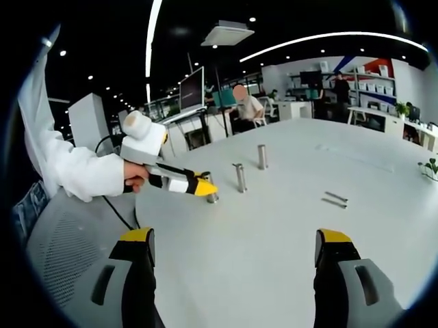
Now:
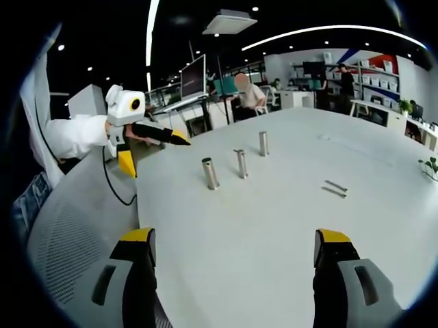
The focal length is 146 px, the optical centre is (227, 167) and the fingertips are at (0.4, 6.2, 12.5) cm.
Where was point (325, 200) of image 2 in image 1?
[325, 211]
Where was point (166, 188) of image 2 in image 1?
[165, 201]
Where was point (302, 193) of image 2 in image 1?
[301, 205]
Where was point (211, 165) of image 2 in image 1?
[210, 179]
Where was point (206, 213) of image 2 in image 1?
[205, 227]
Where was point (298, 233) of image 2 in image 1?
[297, 243]
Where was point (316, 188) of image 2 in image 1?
[316, 200]
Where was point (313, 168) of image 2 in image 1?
[312, 180]
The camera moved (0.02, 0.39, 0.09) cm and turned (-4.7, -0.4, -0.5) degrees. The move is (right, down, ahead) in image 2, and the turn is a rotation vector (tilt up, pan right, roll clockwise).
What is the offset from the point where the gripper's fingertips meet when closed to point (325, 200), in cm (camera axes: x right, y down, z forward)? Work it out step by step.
Match in image 1: (325, 211)
Lens distortion: too large to triangulate
Depth ~ 20.5 cm
Right of the camera ~ 16.9 cm
Down from the camera ~ 5.7 cm
From the fingertips = (right, down, depth) - fingertips = (16.9, 5.7, 20.5) - (0.4, 6.2, 12.5) = (16.5, -0.5, 8.0) cm
Between the fingers? no
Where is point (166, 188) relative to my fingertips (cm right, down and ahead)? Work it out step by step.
Match in image 1: (165, 201)
Lens distortion: small
Without the rotation = (165, 201) rotated by (4.7, 0.4, 0.5) degrees = (167, 188)
Disparity in x = 167 - 166 = 1 px, too small to triangulate
Depth ~ 32.6 cm
Right of the camera ~ -14.5 cm
Down from the camera ~ 5.0 cm
From the fingertips = (right, down, depth) - fingertips = (-14.5, 5.0, 32.6) - (0.4, 6.2, 12.5) = (-14.9, -1.2, 20.1) cm
Between the fingers? no
